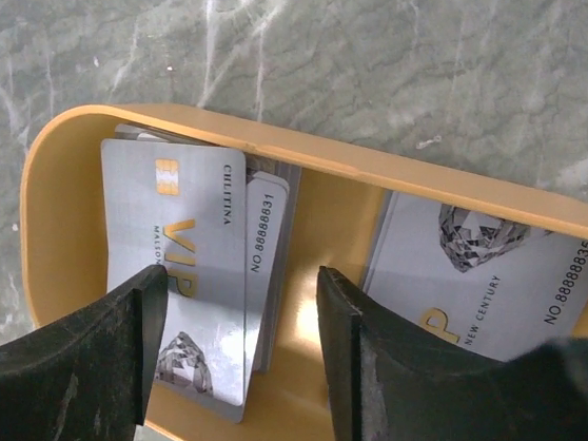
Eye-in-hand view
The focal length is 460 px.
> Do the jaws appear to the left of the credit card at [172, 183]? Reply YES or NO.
NO
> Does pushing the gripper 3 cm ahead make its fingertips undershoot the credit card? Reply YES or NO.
NO
